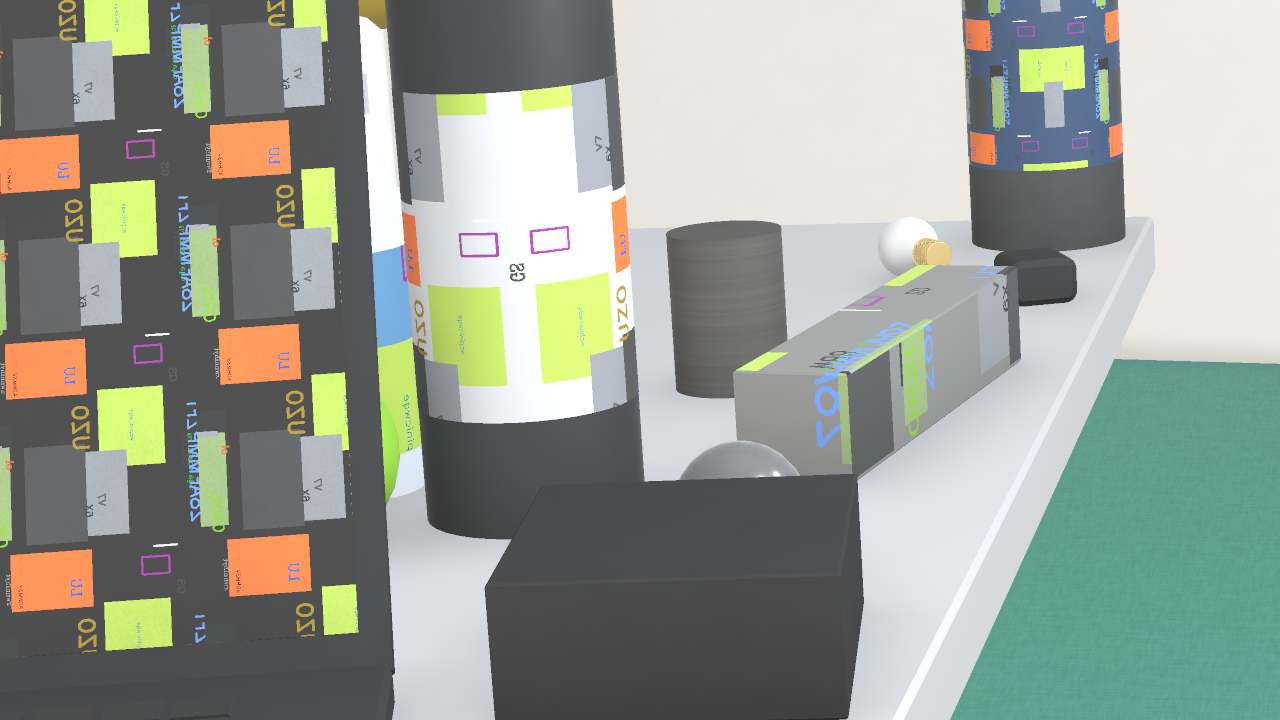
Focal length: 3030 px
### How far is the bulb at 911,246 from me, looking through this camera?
1412 millimetres.

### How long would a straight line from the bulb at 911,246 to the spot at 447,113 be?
465 millimetres.

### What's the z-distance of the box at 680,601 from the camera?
808 millimetres.

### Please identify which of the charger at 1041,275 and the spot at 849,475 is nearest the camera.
The spot at 849,475.

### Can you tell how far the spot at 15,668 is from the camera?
846 millimetres.

